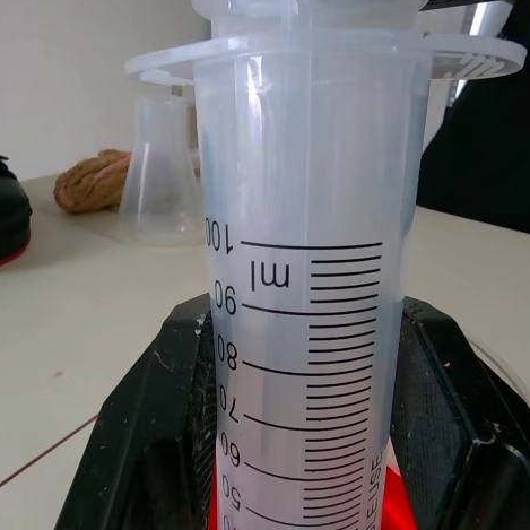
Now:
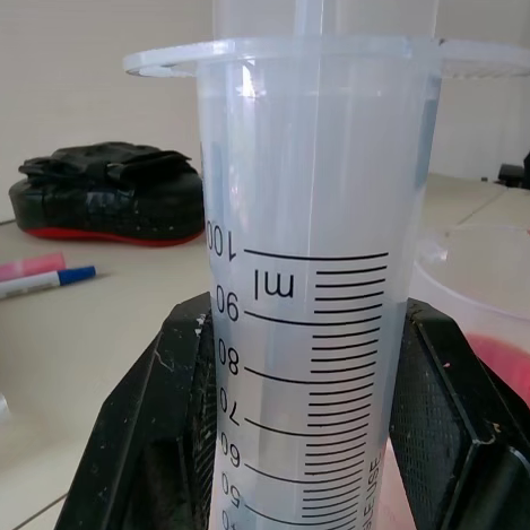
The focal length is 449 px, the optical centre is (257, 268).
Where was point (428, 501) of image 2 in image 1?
on the gripper
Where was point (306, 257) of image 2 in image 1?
moved
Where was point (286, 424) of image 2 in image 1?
moved
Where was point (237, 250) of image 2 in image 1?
moved
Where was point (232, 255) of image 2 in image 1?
moved
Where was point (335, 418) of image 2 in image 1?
moved
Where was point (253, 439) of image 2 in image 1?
moved
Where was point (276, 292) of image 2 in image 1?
moved
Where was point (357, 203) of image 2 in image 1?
moved
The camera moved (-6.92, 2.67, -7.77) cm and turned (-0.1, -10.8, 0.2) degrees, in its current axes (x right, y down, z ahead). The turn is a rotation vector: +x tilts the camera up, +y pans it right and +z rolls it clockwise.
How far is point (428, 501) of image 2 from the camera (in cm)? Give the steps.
In image 1: it moves with the camera, so can't triangulate
Depth ≈ 6.7 cm
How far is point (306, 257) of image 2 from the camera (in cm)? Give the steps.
In image 1: it moved, so can't triangulate
Depth ≈ 6.7 cm
